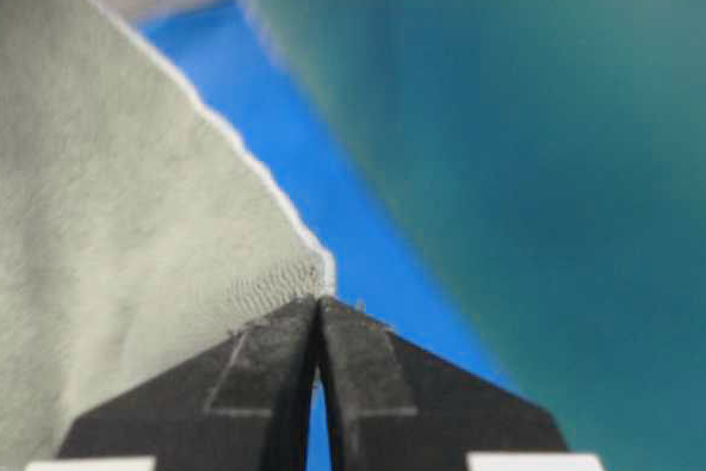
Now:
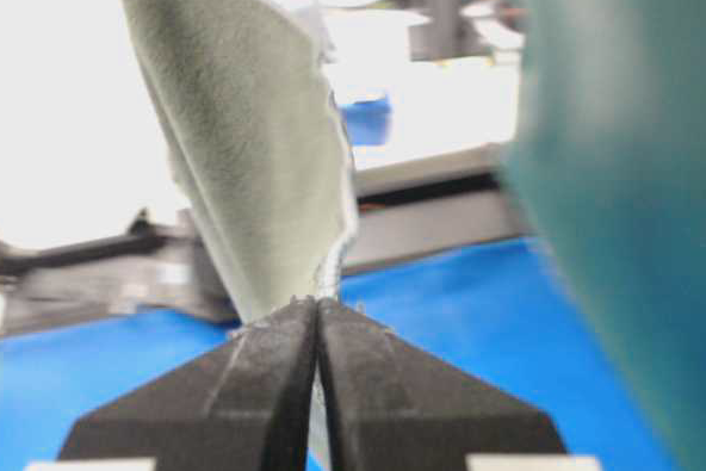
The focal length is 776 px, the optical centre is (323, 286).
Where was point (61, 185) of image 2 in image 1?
out of view
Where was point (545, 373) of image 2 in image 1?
[254, 139]
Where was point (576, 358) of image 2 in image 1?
[288, 118]
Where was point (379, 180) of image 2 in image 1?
out of view
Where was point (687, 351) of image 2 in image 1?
[402, 66]
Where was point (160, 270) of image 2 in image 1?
out of view
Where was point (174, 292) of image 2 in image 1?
out of view
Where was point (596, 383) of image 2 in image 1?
[313, 142]
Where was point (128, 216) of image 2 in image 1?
out of view
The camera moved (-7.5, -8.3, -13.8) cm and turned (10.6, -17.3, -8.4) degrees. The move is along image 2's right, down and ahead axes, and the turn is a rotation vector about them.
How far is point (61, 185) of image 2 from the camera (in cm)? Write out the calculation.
Same point in image 1: out of view, so can't triangulate
Depth ~ 117.0 cm
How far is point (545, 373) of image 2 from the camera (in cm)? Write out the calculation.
Same point in image 1: (254, 139)
Lens distortion: small
Without the rotation = (254, 139) rotated by (-10.6, 17.3, 8.4) degrees = (502, 292)
Shift in y = 292 - 373 = -81 px
Pixels from centre = 292 - 286 = 6 px
Depth = (focal length * move down - pixels from centre * move ahead) / shift = (776 * (-8.3) - 6 * (-13.8)) / (-81) = (-6440.8 - (-82.8)) / (-81) = -6358 / (-81) = 78.5 cm
